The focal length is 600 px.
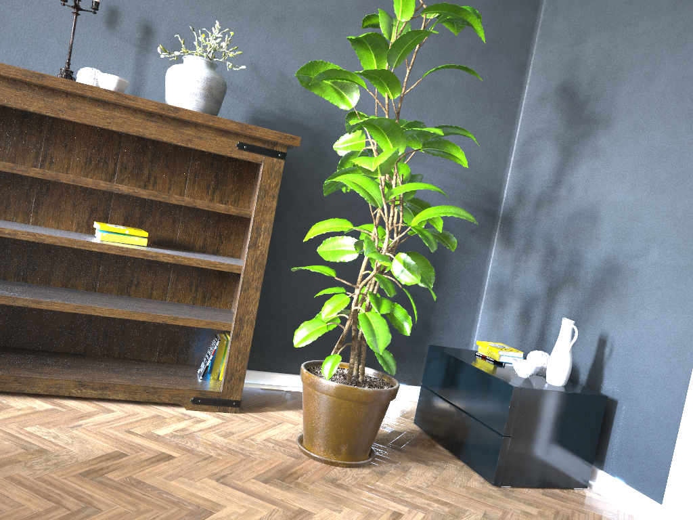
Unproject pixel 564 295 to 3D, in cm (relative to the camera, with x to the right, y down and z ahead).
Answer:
(101, 12, 278)

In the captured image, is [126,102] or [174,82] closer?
[126,102]

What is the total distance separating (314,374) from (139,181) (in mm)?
1164

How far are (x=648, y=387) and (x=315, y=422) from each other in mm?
1273

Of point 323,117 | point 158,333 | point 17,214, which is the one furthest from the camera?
point 323,117

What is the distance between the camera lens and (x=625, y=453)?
2.34 m

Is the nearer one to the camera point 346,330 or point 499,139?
point 346,330

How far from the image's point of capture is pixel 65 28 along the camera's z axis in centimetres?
249

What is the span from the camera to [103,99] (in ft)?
7.07

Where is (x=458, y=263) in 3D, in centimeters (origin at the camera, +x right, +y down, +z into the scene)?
(61, -4, 329)

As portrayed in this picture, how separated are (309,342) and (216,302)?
858 mm

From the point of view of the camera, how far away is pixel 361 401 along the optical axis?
209 centimetres

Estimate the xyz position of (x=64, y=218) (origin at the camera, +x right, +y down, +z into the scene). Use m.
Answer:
(-1.19, -0.22, 2.53)

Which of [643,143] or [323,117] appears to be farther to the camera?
[323,117]

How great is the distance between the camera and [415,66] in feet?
10.0

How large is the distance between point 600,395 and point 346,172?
1319 mm

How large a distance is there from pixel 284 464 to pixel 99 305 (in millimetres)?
952

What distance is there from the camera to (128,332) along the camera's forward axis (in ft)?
8.79

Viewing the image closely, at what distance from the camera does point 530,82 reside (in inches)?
129

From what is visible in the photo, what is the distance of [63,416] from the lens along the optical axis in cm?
212

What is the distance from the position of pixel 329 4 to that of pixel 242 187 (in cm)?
98

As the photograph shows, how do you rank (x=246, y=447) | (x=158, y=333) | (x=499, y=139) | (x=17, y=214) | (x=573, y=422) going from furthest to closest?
(x=499, y=139)
(x=158, y=333)
(x=17, y=214)
(x=573, y=422)
(x=246, y=447)

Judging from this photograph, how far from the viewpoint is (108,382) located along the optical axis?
231cm
